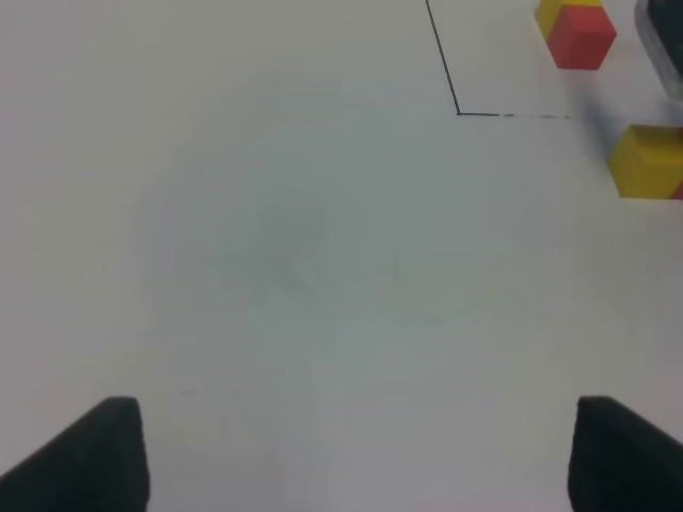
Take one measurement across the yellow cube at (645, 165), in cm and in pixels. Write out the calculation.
Physical size ≈ 5.6 cm
Endpoints: (645, 125), (645, 198)
Size in pixels = 198 - 125 = 73 px
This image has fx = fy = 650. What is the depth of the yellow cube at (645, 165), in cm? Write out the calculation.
Depth = focal length × physical size / size in pixels = 650 × 5.6 / 73 = 49.9 cm
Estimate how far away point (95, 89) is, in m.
0.504
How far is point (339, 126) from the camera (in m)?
0.514
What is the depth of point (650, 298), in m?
0.447
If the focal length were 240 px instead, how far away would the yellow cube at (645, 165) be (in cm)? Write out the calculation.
Depth = focal length × physical size / size in pixels = 240 × 5.6 / 73 = 18.4 cm
